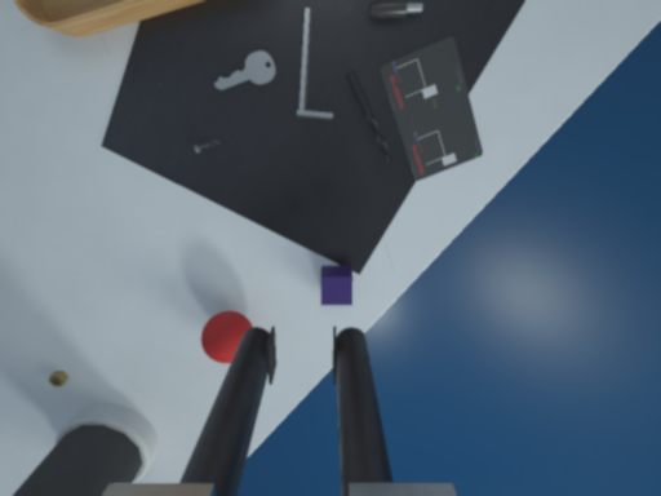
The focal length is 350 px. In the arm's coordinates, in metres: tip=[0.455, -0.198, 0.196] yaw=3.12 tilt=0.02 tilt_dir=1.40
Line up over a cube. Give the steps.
Cube: at (336, 286)
Where the gripper would land: (315, 245)
Error right in the picture ≈ 0.017 m
Error up in the picture ≈ -0.025 m
Picture right, in the arm's axes = (cos(yaw), sin(yaw)) = (cos(3.12), sin(3.12)) = (-1.000, 0.022)
Picture up, in the arm's axes = (-sin(yaw), cos(yaw)) = (-0.022, -1.000)
Move = error right × picture right + error up × picture up = 0.017 × (-1.000, 0.022) + (-0.025) × (-0.022, -1.000) = (-0.016, 0.025) m
New position = tip + move = (0.455, -0.198) + (-0.016, 0.025) = (0.439, -0.173) m
Distance to move = √((-0.016)² + 0.025²) = 0.030 m
Already lined up (within 0.02 m)? 0.030 ≥ 0.02, so no
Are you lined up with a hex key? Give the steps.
Hex key: at (305, 72)
Where the gripper would land: (315, 245)
Error right in the picture ≈ -0.007 m
Error up in the picture ≈ 0.128 m
Picture right, in the arm's axes = (cos(yaw), sin(yaw)) = (cos(3.12), sin(3.12)) = (-1.000, 0.022)
Picture up, in the arm's axes = (-sin(yaw), cos(yaw)) = (-0.022, -1.000)
Move = error right × picture right + error up × picture up = -0.007 × (-1.000, 0.022) + 0.128 × (-0.022, -1.000) = (0.004, -0.128) m
New position = tip + move = (0.455, -0.198) + (0.004, -0.128) = (0.459, -0.326) m
Distance to move = √(0.004² + (-0.128)²) = 0.128 m
Lined up (within 0.02 m)? 0.128 ≥ 0.02, so no
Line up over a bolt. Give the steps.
Bolt: at (204, 146)
Where the gripper would land: (315, 245)
Error right in the picture ≈ -0.083 m
Error up in the picture ≈ 0.078 m
Picture right, in the arm's axes = (cos(yaw), sin(yaw)) = (cos(3.12), sin(3.12)) = (-1.000, 0.022)
Picture up, in the arm's axes = (-sin(yaw), cos(yaw)) = (-0.022, -1.000)
Move = error right × picture right + error up × picture up = -0.083 × (-1.000, 0.022) + 0.078 × (-0.022, -1.000) = (0.081, -0.080) m
New position = tip + move = (0.455, -0.198) + (0.081, -0.080) = (0.536, -0.278) m
Distance to move = √(0.081² + (-0.080)²) = 0.114 m
Already lined up (within 0.02 m)? 0.114 ≥ 0.02, so no
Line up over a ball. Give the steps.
Ball: at (223, 335)
Where the gripper would land: (315, 245)
Error right in the picture ≈ -0.071 m
Error up in the picture ≈ -0.061 m
Picture right, in the arm's axes = (cos(yaw), sin(yaw)) = (cos(3.12), sin(3.12)) = (-1.000, 0.022)
Picture up, in the arm's axes = (-sin(yaw), cos(yaw)) = (-0.022, -1.000)
Move = error right × picture right + error up × picture up = -0.071 × (-1.000, 0.022) + (-0.061) × (-0.022, -1.000) = (0.072, 0.059) m
New position = tip + move = (0.455, -0.198) + (0.072, 0.059) = (0.527, -0.139) m
Distance to move = √(0.072² + 0.059²) = 0.093 m
Already lined up (within 0.02 m)? 0.093 ≥ 0.02, so no
